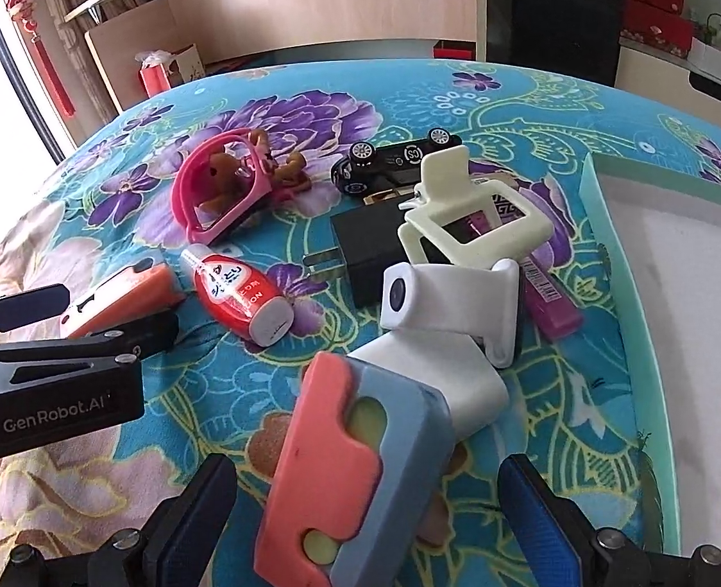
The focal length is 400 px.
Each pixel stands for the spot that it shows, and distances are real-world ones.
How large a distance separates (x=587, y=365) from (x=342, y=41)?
1.517m

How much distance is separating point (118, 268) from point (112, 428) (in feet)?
0.349

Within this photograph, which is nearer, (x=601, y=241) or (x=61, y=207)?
(x=601, y=241)

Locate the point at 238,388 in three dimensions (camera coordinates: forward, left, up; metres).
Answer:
(0.144, 0.048, -0.036)

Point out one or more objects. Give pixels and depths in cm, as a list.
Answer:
- purple lighter [551, 298]: 14.8 cm
- white phone holder [449, 298]: 10.6 cm

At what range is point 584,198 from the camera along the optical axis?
0.629 ft

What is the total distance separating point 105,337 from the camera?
0.124m

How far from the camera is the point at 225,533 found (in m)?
0.109

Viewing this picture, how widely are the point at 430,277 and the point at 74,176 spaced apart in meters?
0.404

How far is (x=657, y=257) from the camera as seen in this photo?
0.166 meters

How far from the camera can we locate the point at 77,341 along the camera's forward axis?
11.3 cm

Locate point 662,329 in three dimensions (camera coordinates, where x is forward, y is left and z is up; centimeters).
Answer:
(13.8, -13.5, -1.0)

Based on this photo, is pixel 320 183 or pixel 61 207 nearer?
pixel 320 183

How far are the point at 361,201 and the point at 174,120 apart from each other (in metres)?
0.286

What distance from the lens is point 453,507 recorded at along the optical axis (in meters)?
0.108

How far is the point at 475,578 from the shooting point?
0.091 metres

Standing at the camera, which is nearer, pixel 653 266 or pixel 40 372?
pixel 40 372

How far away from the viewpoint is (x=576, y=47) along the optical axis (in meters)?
0.888
